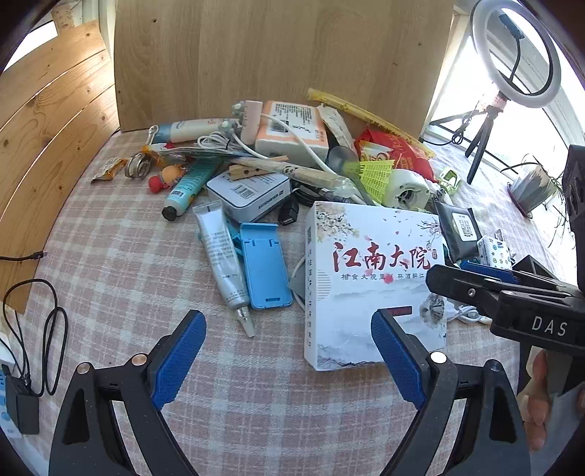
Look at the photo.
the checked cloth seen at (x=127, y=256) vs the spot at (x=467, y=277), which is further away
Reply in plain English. It would be the checked cloth seen at (x=127, y=256).
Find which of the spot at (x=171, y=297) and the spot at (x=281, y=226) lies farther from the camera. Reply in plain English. The spot at (x=281, y=226) is deeper.
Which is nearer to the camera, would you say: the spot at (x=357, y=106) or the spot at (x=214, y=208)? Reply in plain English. Going with the spot at (x=214, y=208).
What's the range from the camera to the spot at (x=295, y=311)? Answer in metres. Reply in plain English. It's roughly 0.182 metres from the lens.
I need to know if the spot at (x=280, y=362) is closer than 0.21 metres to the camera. Yes.
